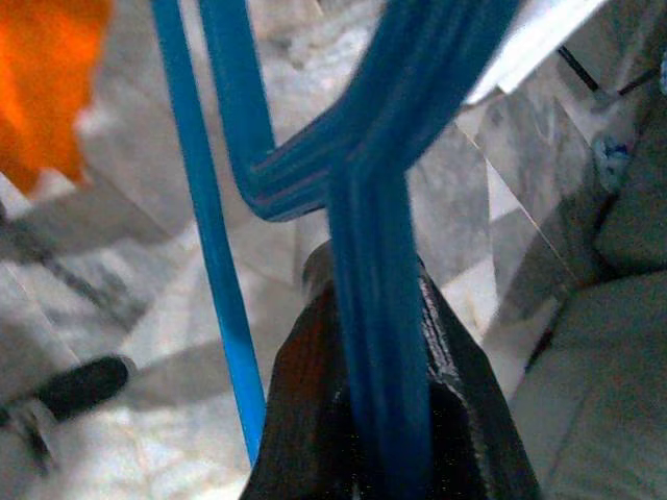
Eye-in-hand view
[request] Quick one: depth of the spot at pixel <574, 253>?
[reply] 98.6 centimetres from the camera.
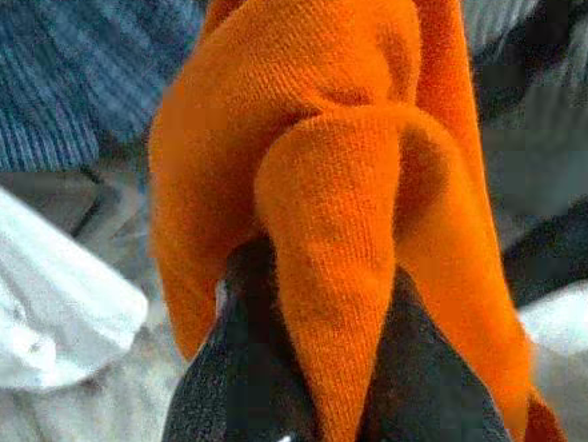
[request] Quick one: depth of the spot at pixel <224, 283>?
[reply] 7.3 centimetres from the camera.
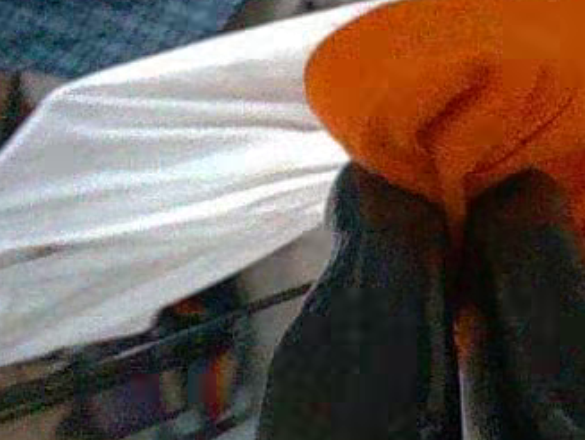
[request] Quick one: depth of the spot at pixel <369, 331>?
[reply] 6.3 centimetres from the camera.
